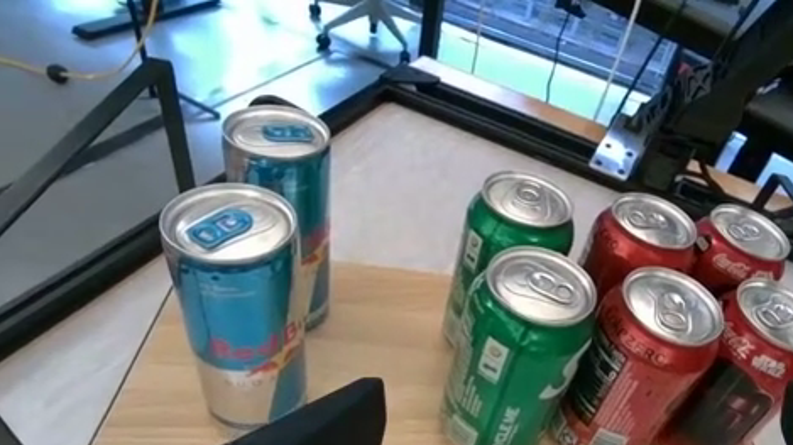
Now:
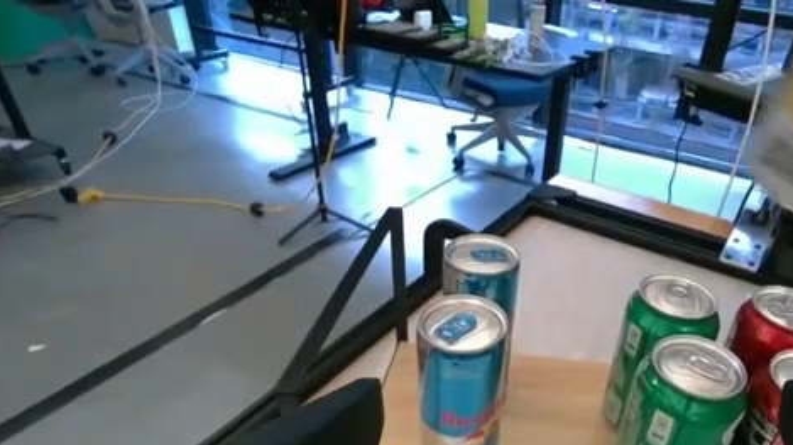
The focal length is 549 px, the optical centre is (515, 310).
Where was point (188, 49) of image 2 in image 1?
out of view
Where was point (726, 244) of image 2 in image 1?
[597, 149]
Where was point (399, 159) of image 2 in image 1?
[253, 31]
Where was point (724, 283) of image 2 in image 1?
[590, 190]
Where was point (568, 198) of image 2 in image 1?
[430, 85]
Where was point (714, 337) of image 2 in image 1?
[566, 250]
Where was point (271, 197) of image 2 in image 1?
[78, 60]
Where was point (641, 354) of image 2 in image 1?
[481, 267]
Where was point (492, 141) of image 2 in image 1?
[363, 19]
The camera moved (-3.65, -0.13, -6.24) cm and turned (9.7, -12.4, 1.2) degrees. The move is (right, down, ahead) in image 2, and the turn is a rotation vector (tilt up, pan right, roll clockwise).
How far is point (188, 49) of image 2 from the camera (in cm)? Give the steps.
Match in image 1: out of view, so can't triangulate
Depth ≈ 407.3 cm
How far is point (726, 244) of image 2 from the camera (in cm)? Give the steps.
Match in image 1: (597, 149)
Lens distortion: small
With the camera's turn undone = (597, 149) rotated by (-9.7, 12.4, -1.2) degrees = (717, 237)
Disparity in x = 717 − 726 = -9 px, too small to triangulate
Depth ≈ 76.0 cm
